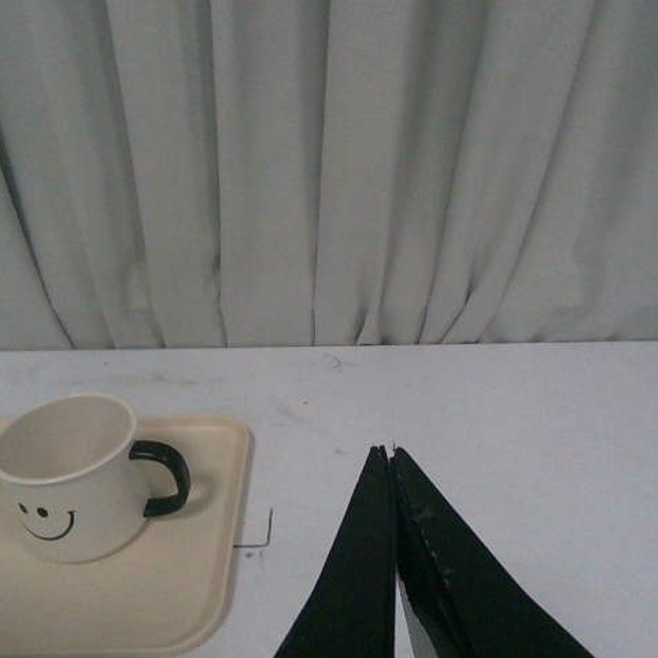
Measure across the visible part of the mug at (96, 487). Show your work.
Physical size ≈ 11.4 cm
Edge pixels: (44, 405), (129, 539)
Apparent size = √((129 - 44)² + (539 - 405)²) = 159 px
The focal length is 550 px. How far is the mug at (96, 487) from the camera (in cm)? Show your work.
Distance from the camera = focal length · physical size / apparent size = 550 · 11.4 / 159 = 39.4 cm
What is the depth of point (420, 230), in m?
0.55
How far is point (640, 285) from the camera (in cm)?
59.0
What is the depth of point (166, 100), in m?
0.46
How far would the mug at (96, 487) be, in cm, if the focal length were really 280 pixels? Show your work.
Distance from the camera = focal length · physical size / apparent size = 280 · 11.4 / 159 = 20.1 cm
